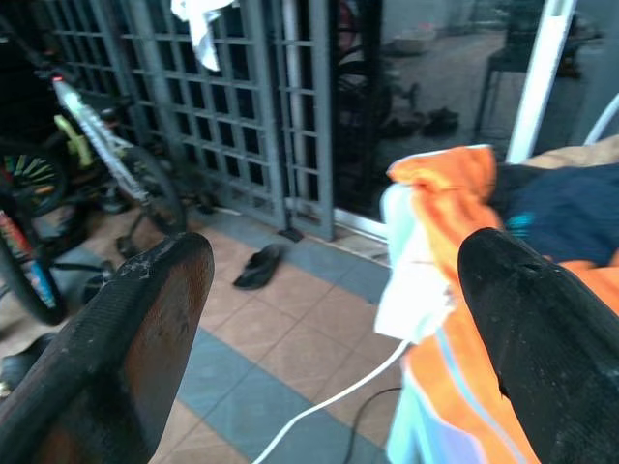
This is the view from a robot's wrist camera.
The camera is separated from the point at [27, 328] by 112.4 cm.
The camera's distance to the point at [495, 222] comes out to 36.7 cm.
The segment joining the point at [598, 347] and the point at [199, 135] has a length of 151.7 cm.
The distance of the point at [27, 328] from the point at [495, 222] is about 128.4 cm.
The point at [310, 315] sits 112.0 cm from the camera.
